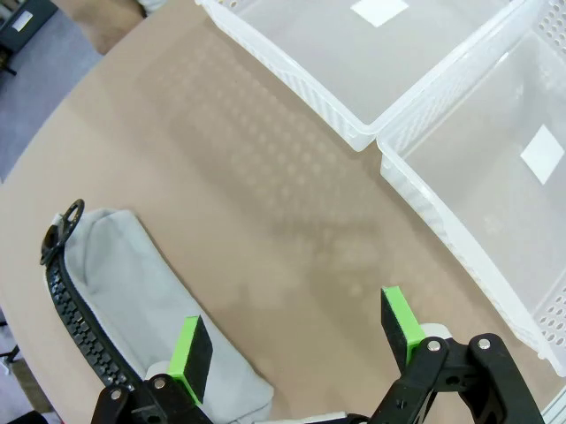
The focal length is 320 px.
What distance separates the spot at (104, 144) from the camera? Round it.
27 cm, roughly.
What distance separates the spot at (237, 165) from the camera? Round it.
26 cm, roughly.
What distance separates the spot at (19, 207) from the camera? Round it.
27 cm, roughly.
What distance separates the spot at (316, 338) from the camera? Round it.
23 cm, roughly.
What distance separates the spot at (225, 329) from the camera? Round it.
24 cm, roughly.
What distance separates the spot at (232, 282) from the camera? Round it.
24 cm, roughly.
